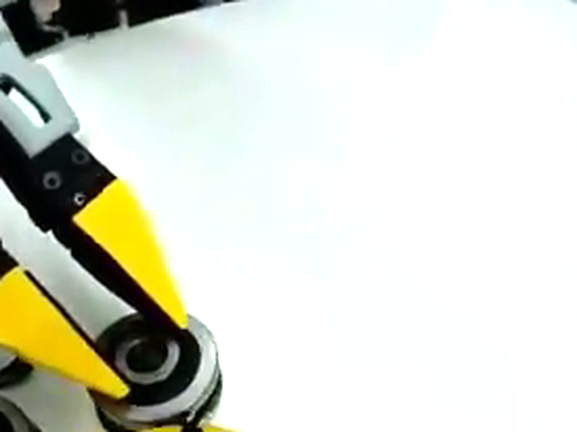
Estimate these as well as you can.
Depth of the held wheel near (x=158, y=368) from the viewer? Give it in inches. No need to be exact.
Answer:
about 5 inches
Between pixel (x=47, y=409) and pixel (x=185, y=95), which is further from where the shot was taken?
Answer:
pixel (x=185, y=95)
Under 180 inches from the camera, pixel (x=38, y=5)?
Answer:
yes
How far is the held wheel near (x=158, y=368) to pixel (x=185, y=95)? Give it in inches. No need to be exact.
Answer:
about 9 inches
